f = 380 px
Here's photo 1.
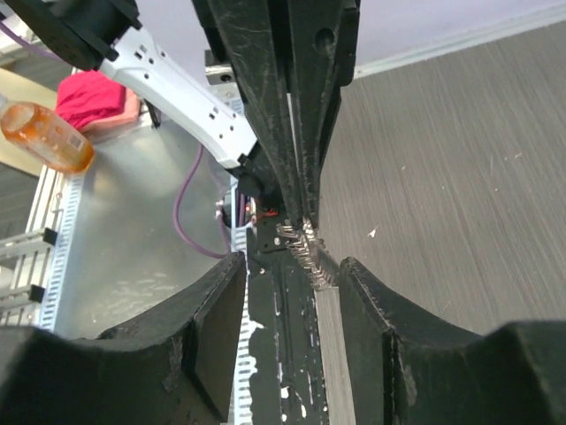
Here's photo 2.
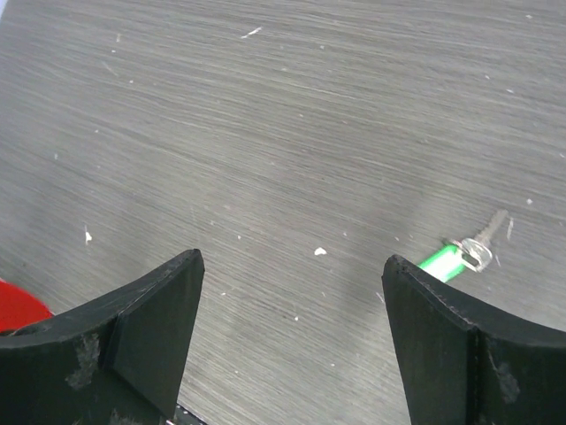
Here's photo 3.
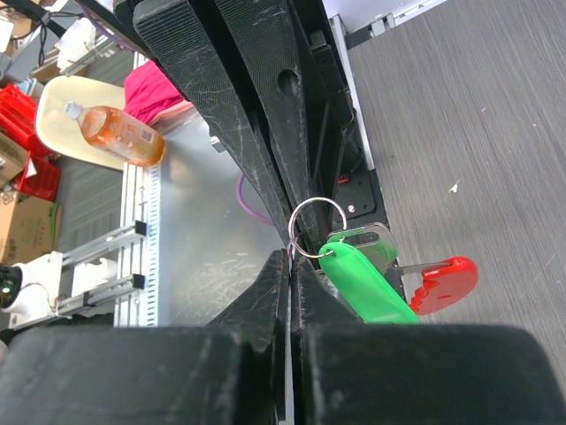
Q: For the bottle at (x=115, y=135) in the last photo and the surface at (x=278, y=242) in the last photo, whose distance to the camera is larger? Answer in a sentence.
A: Between the bottle at (x=115, y=135) in the last photo and the surface at (x=278, y=242) in the last photo, the object deeper in the scene is the bottle at (x=115, y=135) in the last photo.
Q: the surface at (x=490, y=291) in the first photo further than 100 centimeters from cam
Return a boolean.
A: false
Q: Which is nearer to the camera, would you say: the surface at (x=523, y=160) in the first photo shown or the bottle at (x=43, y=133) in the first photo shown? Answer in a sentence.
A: Comparing the surface at (x=523, y=160) in the first photo shown and the bottle at (x=43, y=133) in the first photo shown, the smaller distance from the camera belongs to the surface at (x=523, y=160) in the first photo shown.
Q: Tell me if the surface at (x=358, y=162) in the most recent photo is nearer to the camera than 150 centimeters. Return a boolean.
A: true
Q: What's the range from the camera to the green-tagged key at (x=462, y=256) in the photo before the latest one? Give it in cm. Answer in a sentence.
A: The green-tagged key at (x=462, y=256) in the photo before the latest one lies at roughly 29.4 centimeters from the camera.
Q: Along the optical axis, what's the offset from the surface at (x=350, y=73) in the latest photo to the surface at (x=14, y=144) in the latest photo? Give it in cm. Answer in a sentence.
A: With the surface at (x=350, y=73) in the latest photo set to zero depth, the surface at (x=14, y=144) in the latest photo sits at 190.0 centimeters.
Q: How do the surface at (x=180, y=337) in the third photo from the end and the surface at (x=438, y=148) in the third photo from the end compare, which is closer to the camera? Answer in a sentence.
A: Depth-wise, of the surface at (x=180, y=337) in the third photo from the end and the surface at (x=438, y=148) in the third photo from the end, the nearer is the surface at (x=180, y=337) in the third photo from the end.
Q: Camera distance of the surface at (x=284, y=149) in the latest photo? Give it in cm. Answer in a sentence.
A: From the lens, the surface at (x=284, y=149) in the latest photo is about 14.9 centimeters away.
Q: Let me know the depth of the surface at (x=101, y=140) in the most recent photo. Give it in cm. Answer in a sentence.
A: The estimated depth of the surface at (x=101, y=140) in the most recent photo from the camera is 76.6 centimeters.
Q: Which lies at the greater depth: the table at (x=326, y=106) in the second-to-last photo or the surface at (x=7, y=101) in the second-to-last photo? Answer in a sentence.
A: Between the table at (x=326, y=106) in the second-to-last photo and the surface at (x=7, y=101) in the second-to-last photo, the one lying at greater depth is the surface at (x=7, y=101) in the second-to-last photo.
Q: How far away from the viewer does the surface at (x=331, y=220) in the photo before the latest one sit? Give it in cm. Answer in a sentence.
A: The depth of the surface at (x=331, y=220) in the photo before the latest one is 34.1 centimeters.
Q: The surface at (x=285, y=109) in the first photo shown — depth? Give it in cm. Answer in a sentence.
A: The distance from the camera to the surface at (x=285, y=109) in the first photo shown is 15.5 centimeters.
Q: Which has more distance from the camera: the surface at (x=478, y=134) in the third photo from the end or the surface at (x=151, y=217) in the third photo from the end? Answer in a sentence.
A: Looking at the surface at (x=151, y=217) in the third photo from the end and the surface at (x=478, y=134) in the third photo from the end, the one further back is the surface at (x=151, y=217) in the third photo from the end.
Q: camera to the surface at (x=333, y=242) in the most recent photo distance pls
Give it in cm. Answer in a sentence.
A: The surface at (x=333, y=242) in the most recent photo appears at a camera distance of 14.9 centimeters.
